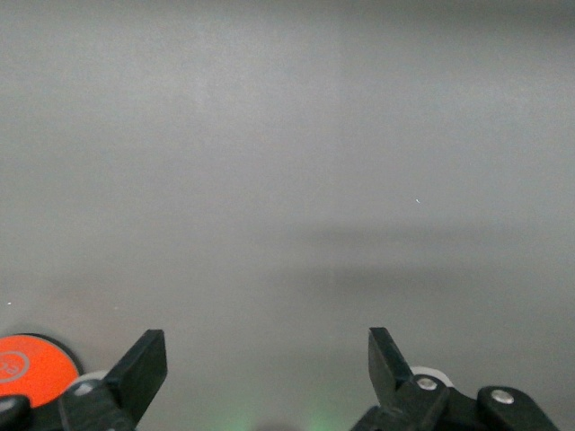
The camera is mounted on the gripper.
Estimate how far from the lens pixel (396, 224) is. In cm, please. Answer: Close to 58.0 cm.
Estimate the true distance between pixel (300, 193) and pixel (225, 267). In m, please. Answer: I'd say 0.179 m.
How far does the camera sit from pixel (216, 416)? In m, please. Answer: It's about 0.663 m away.
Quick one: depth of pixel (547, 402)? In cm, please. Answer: I'd estimate 66.3 cm.
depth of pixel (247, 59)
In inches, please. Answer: Close to 20.4 in.
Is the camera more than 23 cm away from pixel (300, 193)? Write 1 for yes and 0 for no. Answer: 1
